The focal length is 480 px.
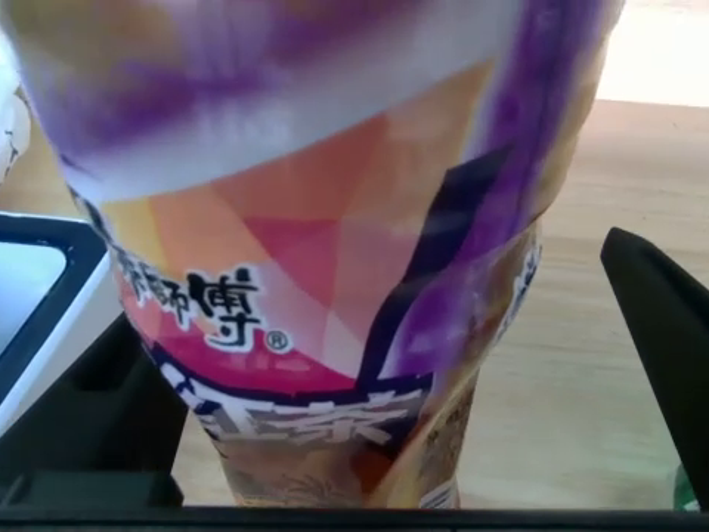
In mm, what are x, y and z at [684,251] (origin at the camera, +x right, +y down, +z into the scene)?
(187, -8, 261)

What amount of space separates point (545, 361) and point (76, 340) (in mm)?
179

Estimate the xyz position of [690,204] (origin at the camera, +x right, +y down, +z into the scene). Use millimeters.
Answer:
(215, -39, 295)

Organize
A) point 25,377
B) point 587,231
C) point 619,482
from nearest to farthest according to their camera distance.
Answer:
point 25,377 < point 619,482 < point 587,231

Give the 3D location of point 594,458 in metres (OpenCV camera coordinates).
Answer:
(0.091, 0.073, 0.177)

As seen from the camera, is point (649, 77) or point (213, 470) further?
point (649, 77)

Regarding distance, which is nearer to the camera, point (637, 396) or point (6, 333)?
point (6, 333)

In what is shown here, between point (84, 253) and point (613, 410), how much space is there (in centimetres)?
20.4

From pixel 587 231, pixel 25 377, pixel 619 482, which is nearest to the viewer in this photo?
pixel 25 377

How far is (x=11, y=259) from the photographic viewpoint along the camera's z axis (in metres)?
0.161

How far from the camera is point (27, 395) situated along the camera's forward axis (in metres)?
0.128

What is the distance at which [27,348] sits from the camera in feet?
0.441

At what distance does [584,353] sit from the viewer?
0.212 metres

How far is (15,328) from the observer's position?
0.142 meters

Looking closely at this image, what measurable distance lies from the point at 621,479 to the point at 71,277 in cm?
19.9

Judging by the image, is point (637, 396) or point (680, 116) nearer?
point (637, 396)

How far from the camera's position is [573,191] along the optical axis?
0.308 m

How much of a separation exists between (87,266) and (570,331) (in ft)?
0.650

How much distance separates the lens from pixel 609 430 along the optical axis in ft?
0.605

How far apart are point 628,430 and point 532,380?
0.132ft

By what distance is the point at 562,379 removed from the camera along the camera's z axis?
202 mm

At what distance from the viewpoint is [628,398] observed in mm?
194

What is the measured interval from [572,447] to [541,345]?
0.160ft
